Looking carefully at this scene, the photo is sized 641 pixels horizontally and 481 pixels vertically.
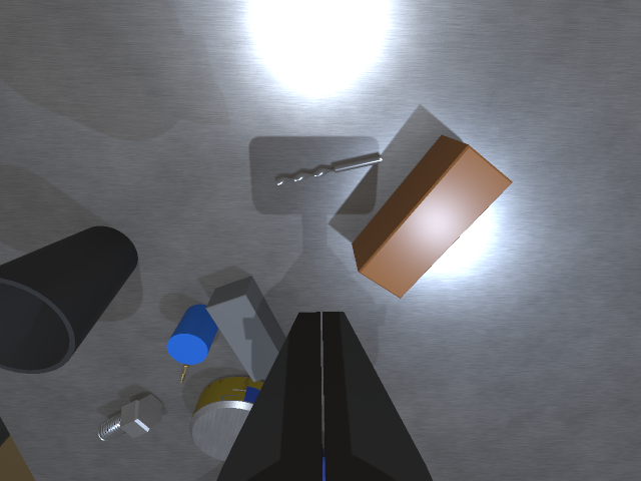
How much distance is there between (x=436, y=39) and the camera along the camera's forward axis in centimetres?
20.2

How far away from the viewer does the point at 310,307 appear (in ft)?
0.935

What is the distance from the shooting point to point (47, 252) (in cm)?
19.8

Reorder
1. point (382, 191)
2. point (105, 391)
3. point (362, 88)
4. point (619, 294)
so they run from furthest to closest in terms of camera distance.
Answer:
1. point (105, 391)
2. point (619, 294)
3. point (382, 191)
4. point (362, 88)

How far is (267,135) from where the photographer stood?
0.737 ft

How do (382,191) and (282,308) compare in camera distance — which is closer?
(382,191)

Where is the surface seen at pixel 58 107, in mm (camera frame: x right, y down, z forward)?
(-173, -87, 216)

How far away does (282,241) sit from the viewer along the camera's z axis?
10.16 inches

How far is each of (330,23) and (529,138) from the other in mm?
155

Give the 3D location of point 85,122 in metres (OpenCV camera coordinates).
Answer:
(-0.158, -0.079, 0.220)

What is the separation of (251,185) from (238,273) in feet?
0.247

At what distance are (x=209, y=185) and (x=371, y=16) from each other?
15.2 cm

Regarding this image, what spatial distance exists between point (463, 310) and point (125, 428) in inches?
12.80

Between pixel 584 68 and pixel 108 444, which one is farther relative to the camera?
pixel 108 444

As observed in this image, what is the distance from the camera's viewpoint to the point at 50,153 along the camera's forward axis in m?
0.228

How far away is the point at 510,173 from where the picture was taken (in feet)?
0.779

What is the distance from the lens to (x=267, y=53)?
0.669 ft

